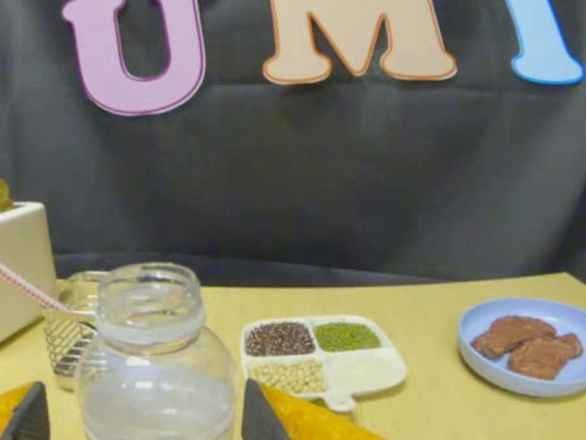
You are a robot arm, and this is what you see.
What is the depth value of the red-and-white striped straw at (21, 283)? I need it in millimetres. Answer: Around 290 millimetres.
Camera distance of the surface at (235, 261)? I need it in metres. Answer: Around 0.807 metres.
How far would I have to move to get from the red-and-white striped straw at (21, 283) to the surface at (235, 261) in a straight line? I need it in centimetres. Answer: Around 52.9 centimetres.
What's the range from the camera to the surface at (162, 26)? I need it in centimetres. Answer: Around 72.8 centimetres.
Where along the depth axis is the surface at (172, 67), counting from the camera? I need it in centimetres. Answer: Around 74.2 centimetres.
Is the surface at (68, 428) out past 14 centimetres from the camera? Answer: Yes.
